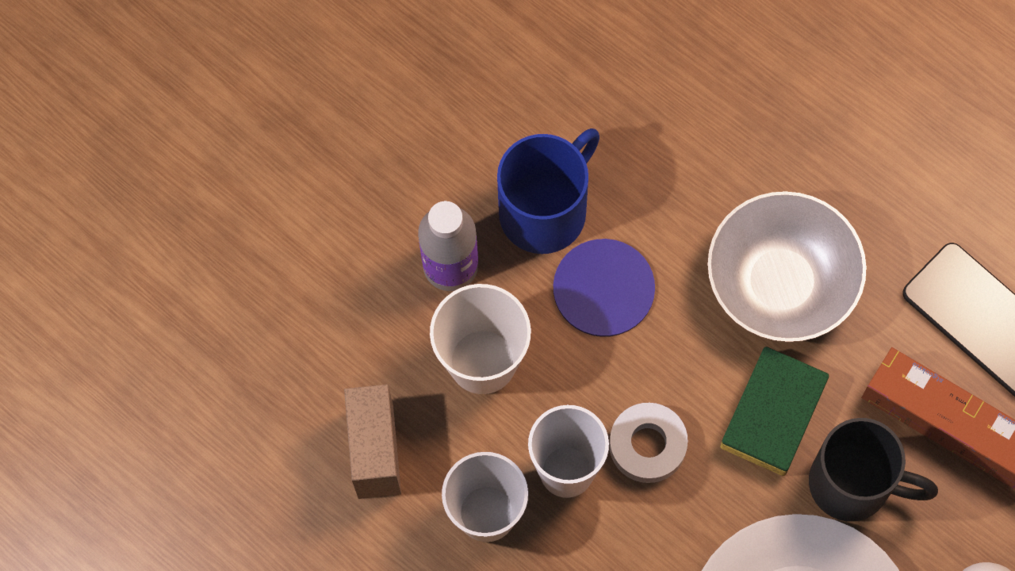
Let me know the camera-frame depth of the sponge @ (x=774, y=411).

Approx. 198 centimetres

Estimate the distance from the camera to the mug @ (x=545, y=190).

Approx. 207 centimetres

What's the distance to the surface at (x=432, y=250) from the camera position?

Approx. 195 centimetres

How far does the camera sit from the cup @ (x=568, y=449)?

Approx. 199 centimetres

